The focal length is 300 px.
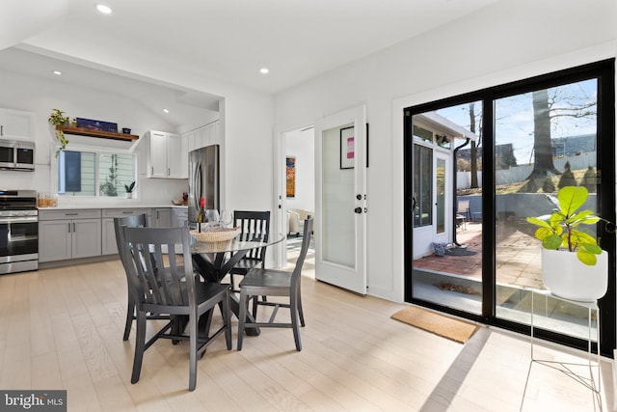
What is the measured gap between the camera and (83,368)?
1.96 meters

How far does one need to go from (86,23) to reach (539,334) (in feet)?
15.5

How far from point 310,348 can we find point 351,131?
7.87ft

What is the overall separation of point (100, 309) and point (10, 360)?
96 cm

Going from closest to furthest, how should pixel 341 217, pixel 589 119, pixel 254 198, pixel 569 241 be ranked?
1. pixel 569 241
2. pixel 589 119
3. pixel 341 217
4. pixel 254 198

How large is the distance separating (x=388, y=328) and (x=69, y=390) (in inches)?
87.0

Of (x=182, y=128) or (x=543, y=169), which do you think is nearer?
(x=543, y=169)

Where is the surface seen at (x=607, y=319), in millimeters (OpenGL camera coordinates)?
(2027, -770, -2051)

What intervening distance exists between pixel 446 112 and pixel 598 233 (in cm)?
158

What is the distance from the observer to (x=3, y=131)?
4.45 metres

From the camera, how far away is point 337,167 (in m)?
3.76

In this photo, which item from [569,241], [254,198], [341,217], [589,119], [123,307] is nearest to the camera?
[569,241]

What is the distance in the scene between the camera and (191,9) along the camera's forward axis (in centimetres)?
260

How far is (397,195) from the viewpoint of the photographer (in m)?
3.14

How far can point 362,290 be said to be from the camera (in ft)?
11.1

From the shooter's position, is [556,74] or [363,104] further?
[363,104]

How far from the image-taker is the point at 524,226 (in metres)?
2.46

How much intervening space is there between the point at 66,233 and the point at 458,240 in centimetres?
565

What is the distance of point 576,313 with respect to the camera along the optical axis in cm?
230

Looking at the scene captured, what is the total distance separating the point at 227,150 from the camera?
13.8ft

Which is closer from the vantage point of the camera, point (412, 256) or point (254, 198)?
point (412, 256)

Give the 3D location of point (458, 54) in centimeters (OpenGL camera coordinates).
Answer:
(132, 134, -267)

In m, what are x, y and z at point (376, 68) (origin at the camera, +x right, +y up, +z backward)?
(0.74, 1.50, -3.31)
